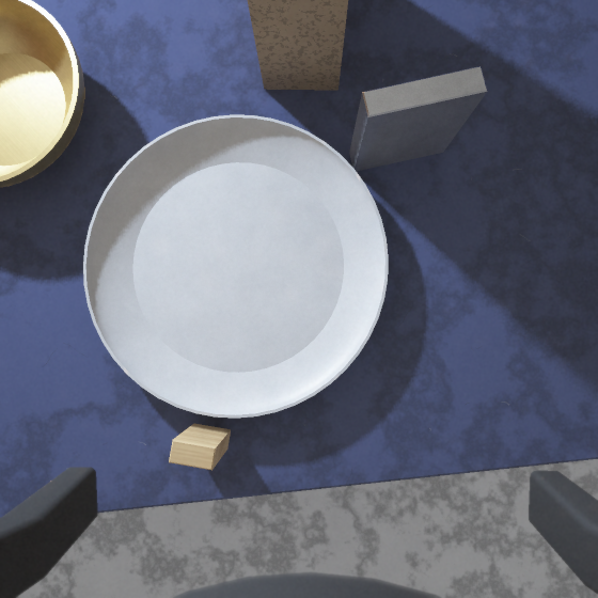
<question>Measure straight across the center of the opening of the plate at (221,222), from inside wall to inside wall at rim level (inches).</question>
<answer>8.8</answer>
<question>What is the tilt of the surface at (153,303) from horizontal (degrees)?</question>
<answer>0</answer>
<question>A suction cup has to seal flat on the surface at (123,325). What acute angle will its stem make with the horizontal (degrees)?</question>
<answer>68</answer>
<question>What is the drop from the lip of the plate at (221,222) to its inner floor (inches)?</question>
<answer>0.6</answer>
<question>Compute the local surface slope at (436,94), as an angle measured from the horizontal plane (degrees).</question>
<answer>1</answer>
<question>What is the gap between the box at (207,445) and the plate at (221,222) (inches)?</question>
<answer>0.4</answer>
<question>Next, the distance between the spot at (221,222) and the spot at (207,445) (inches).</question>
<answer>6.6</answer>
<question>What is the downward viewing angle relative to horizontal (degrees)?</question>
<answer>85</answer>
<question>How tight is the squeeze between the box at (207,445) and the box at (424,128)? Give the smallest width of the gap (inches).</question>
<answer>8.8</answer>
